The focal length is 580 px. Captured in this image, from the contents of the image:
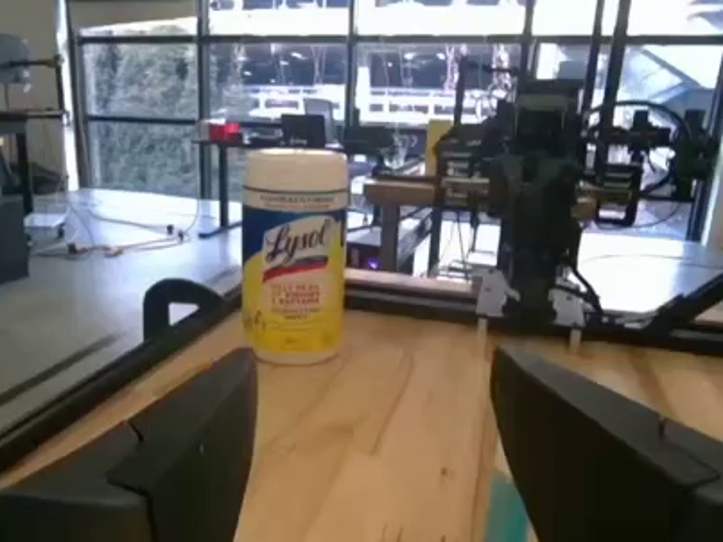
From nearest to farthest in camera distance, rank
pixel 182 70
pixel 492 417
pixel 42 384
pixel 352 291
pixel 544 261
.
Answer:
pixel 492 417 → pixel 544 261 → pixel 352 291 → pixel 42 384 → pixel 182 70

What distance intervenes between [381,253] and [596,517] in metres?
2.052

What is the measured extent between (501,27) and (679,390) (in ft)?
13.594

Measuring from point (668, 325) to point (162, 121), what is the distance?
5.209 metres

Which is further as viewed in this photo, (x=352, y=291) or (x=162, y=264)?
(x=162, y=264)

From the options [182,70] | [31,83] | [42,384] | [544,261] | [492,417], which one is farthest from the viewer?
[182,70]

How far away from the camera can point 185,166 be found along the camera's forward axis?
17.213ft

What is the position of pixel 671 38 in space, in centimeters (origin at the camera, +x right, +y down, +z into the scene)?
(216.8, -162.9, 415.1)

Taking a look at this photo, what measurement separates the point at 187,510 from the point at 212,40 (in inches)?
211.31

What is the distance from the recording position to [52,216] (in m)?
4.775

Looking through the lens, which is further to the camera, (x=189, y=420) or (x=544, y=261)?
(x=544, y=261)

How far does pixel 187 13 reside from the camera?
488.7 centimetres

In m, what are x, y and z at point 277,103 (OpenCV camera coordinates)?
(-0.716, -1.413, 4.849)

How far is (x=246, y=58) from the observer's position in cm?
483.7

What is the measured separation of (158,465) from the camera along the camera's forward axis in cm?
6.1

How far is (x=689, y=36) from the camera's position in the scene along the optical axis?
4.115m

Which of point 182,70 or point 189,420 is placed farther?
point 182,70

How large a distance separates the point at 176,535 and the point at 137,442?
0.011 m

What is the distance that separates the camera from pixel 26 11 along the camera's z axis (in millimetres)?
4796

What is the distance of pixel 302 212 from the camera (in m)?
0.541

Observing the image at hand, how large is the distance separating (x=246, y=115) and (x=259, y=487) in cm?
485.6

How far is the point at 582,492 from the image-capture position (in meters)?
0.079

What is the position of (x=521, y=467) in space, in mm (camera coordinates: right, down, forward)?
(26, 32, 96)
